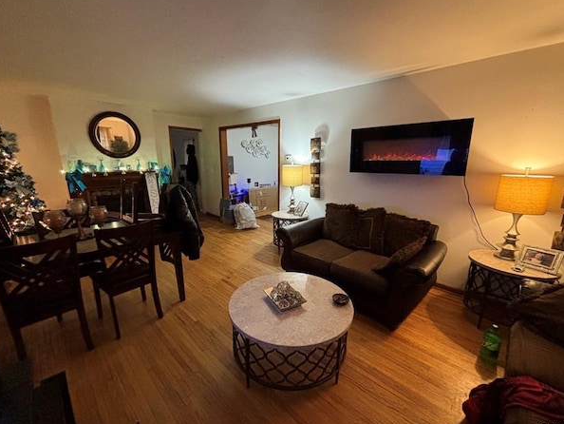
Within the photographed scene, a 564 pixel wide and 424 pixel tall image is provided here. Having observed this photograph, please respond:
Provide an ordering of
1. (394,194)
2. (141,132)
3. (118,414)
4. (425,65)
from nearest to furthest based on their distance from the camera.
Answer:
(118,414), (425,65), (394,194), (141,132)

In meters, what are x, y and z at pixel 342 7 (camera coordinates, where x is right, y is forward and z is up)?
(0.37, 1.53, 1.27)

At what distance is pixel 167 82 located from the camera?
3.02 m

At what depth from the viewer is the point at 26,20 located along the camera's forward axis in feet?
5.38

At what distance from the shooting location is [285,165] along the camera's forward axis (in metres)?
3.86

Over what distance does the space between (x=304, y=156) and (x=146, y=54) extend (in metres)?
2.43

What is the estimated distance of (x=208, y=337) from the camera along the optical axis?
6.59 feet

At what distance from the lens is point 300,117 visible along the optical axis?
390cm

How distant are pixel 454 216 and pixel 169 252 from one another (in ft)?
10.2

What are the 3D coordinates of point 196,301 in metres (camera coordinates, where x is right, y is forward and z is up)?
(-0.90, 2.49, -0.93)

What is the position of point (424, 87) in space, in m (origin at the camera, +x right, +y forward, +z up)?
(1.54, 2.66, 1.34)

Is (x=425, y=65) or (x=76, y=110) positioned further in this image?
(x=76, y=110)

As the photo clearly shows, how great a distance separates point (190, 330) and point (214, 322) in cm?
21

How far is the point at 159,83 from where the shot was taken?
3063 millimetres

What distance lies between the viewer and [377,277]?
2.15m

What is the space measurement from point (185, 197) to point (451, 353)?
2616 mm

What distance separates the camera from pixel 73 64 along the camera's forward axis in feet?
8.03

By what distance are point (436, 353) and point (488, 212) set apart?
1507 mm

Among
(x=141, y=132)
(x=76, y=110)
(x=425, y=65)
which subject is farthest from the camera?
(x=141, y=132)

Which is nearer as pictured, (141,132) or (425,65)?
(425,65)

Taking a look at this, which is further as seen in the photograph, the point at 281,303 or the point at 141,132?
the point at 141,132

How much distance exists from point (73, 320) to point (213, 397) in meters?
1.63

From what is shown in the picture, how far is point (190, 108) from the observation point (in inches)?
185
